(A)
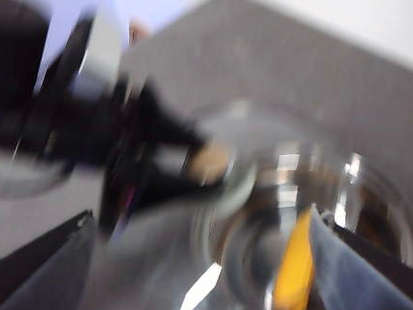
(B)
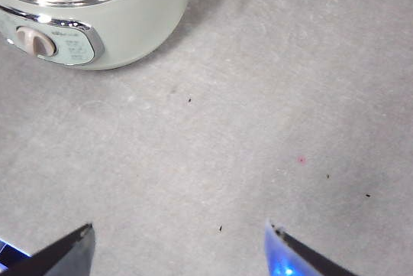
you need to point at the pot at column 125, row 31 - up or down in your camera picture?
up
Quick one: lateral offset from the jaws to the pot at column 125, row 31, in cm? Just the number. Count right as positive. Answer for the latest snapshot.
-6.3
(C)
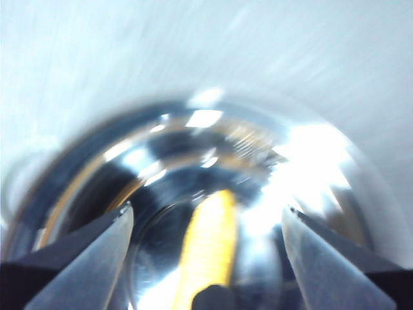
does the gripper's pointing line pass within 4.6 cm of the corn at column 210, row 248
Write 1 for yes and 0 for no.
0
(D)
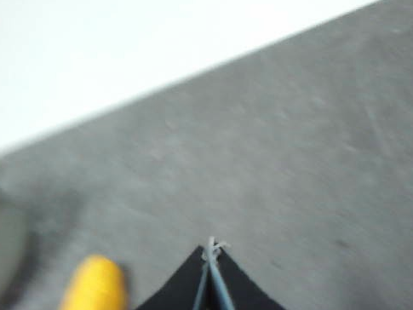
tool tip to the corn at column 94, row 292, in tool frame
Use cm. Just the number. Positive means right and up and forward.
(-9.7, -12.5, +15.3)
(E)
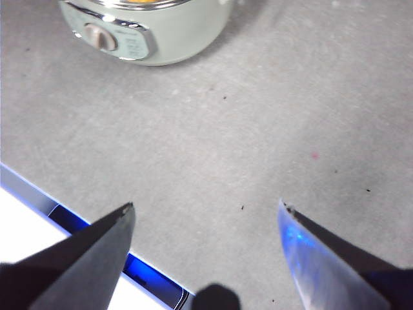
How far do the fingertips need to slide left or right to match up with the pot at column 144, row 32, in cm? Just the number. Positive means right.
-7.8
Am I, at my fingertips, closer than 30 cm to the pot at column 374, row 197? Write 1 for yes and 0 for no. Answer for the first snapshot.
0
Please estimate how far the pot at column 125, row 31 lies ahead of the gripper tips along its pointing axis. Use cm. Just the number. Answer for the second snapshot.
28.4
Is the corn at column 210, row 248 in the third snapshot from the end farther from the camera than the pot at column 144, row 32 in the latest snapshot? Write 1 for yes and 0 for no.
0
